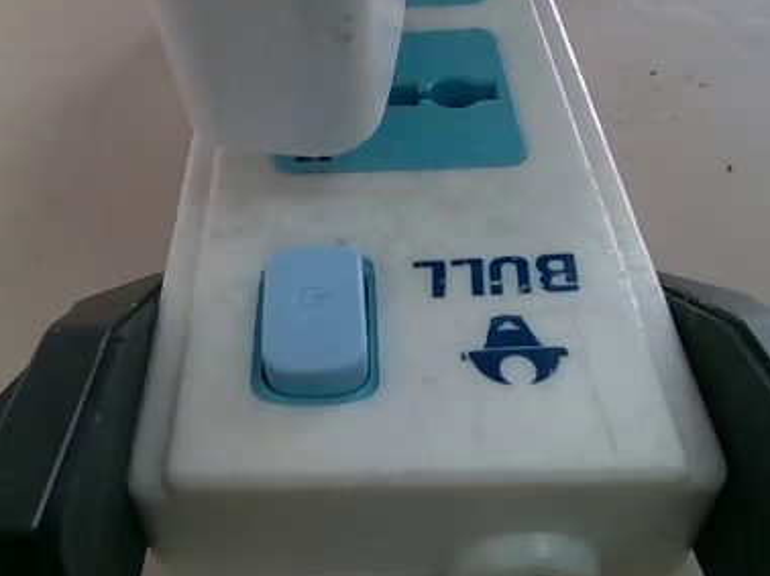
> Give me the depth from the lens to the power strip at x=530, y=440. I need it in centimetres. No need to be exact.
7 cm.
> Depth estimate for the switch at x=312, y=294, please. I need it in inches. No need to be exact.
3 in.
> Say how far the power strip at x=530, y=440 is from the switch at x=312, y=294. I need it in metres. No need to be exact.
0.03 m.
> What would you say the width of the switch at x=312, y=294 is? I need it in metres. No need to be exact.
0.01 m.
